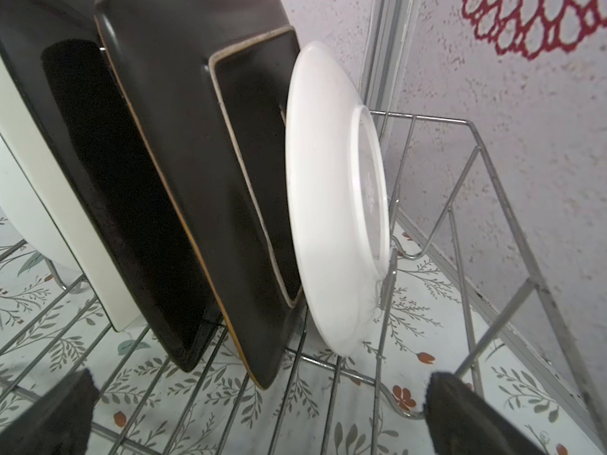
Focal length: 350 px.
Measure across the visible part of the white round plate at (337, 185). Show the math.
True size ≈ 15.1 cm
Opposite edges: (324, 45), (350, 352)
Size in pixels = √((350 − 324)² + (352 − 45)²) = 308 px
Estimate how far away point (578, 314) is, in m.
0.281
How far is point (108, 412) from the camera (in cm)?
21.6
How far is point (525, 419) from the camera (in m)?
0.221
